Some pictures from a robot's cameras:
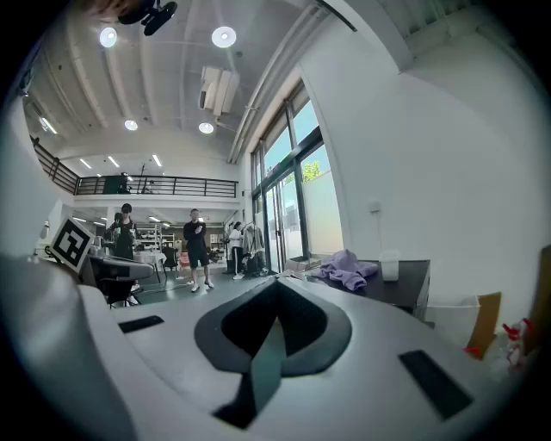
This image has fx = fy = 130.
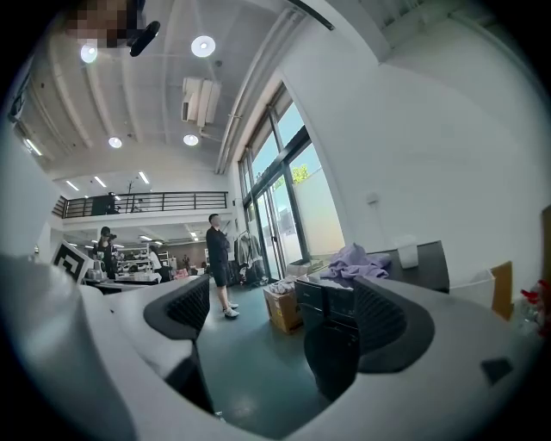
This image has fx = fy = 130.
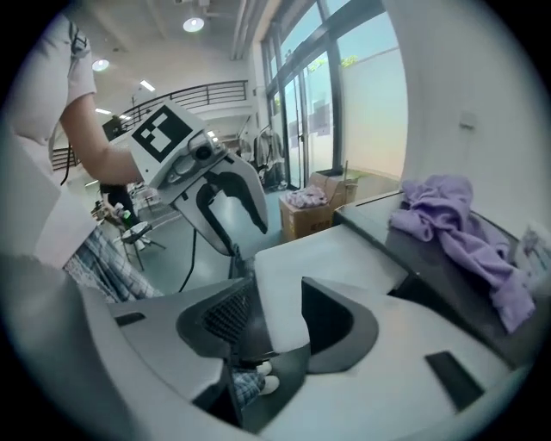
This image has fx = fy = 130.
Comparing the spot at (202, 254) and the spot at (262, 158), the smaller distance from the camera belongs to the spot at (202, 254).
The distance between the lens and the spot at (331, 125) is 4.8ft.
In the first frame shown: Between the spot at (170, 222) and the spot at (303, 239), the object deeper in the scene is the spot at (170, 222).
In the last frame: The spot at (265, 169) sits 10.2ft from the camera.
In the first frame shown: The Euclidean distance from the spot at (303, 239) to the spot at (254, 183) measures 11.2ft.
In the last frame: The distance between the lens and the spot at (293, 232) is 4.1ft.
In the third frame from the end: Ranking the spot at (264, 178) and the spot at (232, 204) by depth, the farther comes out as the spot at (232, 204).
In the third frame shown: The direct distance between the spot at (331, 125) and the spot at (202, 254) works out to 7.9ft.
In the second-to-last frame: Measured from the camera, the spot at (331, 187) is 4.2ft away.
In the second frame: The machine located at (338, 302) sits 1.2ft from the camera.
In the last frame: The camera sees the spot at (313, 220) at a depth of 3.9ft.
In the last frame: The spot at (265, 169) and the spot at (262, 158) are 0.9ft apart.
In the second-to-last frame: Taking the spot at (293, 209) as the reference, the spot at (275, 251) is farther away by 2.0ft.
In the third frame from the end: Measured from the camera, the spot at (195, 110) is 10.9ft away.
